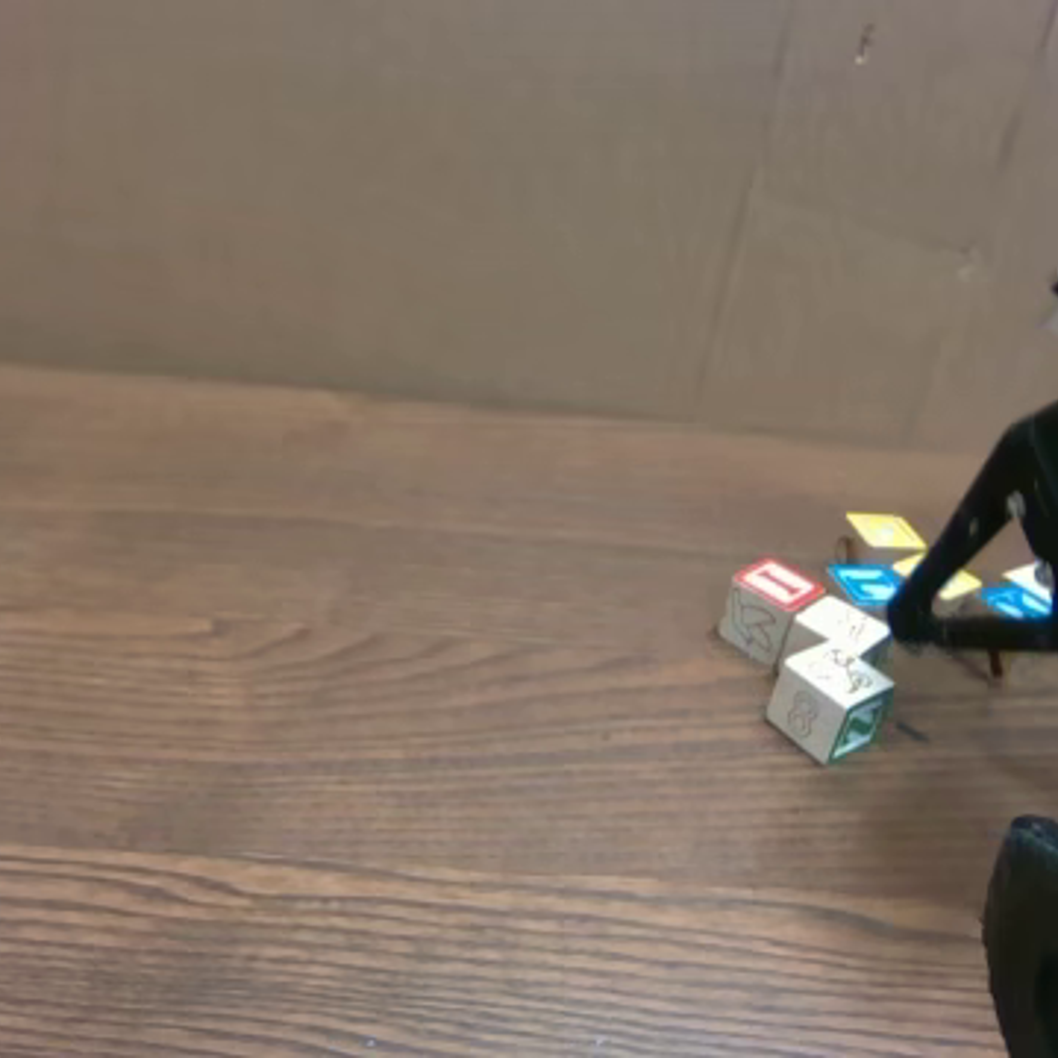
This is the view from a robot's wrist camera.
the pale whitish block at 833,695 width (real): 4.3 centimeters.
